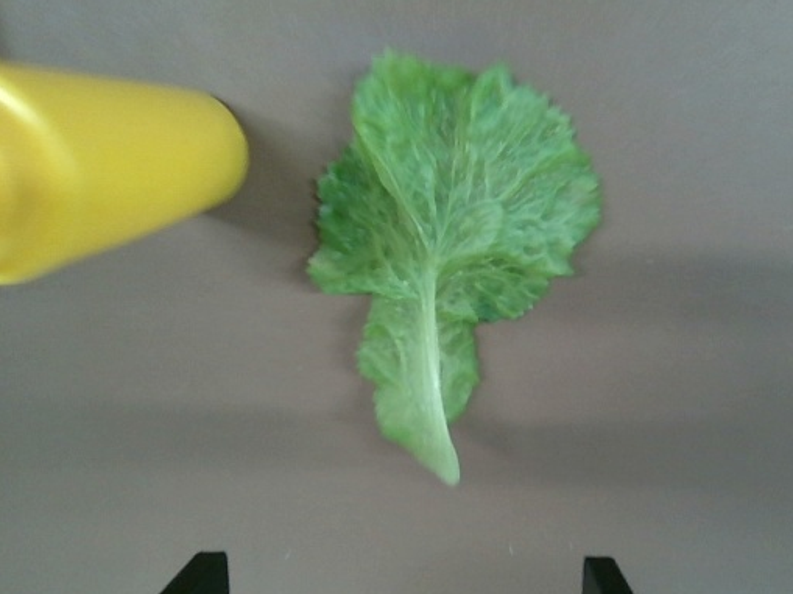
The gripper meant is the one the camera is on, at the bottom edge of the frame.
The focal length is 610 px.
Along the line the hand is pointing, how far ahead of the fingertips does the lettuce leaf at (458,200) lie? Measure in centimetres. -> Depth-wise, along the approach, the lettuce leaf at (458,200) lies in front of the fingers by 9.5 centimetres.
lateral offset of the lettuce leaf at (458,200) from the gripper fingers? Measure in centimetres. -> The left/right gap between the gripper fingers and the lettuce leaf at (458,200) measures 1.5 centimetres to the right.
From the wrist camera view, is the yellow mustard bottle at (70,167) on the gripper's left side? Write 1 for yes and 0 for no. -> 1
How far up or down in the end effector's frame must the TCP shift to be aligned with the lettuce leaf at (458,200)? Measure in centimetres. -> For the arm to point straight at the lettuce leaf at (458,200), its up/down shift in the tool frame is 11.0 centimetres up.
